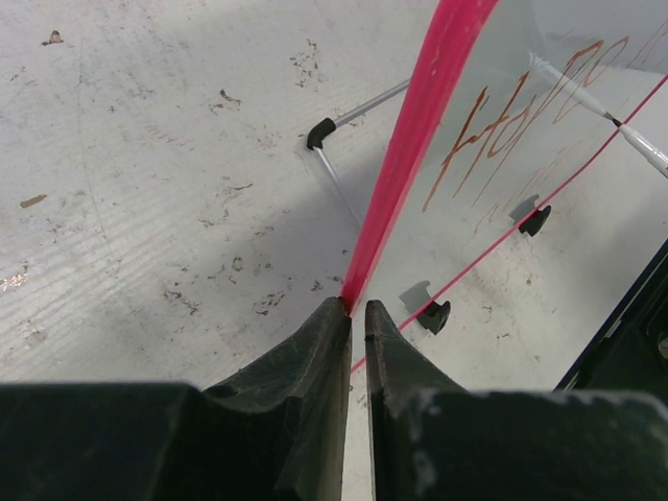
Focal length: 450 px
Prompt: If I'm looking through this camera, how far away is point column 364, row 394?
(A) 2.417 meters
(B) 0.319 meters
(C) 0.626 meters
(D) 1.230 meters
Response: (B) 0.319 meters

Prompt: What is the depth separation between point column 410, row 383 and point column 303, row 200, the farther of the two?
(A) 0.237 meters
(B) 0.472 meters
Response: (A) 0.237 meters

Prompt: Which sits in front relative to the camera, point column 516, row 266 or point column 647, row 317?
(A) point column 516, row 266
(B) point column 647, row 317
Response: (A) point column 516, row 266

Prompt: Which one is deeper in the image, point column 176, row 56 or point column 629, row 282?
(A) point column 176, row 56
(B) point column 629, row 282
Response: (B) point column 629, row 282

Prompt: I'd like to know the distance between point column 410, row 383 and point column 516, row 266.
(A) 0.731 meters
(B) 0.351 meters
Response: (B) 0.351 meters

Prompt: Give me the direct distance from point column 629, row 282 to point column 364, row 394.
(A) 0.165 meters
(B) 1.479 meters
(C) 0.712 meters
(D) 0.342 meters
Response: (D) 0.342 meters

